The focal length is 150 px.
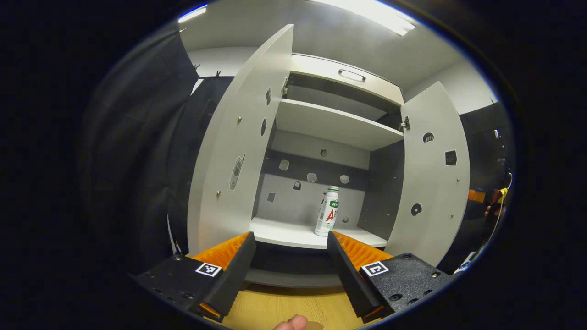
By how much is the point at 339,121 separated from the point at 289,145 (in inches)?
10.84

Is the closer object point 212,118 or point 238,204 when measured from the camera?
point 212,118

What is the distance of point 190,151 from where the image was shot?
754mm

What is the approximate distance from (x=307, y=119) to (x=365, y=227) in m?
0.600

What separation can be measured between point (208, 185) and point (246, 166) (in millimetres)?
121

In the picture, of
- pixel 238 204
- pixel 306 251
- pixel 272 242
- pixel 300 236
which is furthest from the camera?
pixel 306 251

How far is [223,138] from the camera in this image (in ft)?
0.465

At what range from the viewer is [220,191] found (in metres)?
0.160

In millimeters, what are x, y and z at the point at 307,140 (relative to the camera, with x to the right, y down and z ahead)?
(74, -143, 678)

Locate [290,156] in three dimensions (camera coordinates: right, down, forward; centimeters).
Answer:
(-0.8, -5.8, 66.9)

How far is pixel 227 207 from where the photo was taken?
0.188 m

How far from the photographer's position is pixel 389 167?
524 mm

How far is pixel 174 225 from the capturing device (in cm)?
63.3

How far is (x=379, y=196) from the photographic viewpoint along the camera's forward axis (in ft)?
1.813

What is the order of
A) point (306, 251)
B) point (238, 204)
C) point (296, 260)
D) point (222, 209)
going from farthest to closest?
point (306, 251), point (296, 260), point (238, 204), point (222, 209)

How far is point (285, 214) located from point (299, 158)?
302 millimetres

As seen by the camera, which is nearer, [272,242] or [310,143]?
[272,242]

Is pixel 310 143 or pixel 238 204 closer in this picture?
pixel 238 204

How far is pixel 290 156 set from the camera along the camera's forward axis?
0.669m

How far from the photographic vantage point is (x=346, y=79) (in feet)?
1.458

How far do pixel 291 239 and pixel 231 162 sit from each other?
1.177ft

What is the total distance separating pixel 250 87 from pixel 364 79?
21.14 inches

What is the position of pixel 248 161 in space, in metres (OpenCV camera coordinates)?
(-0.078, -0.012, 0.256)
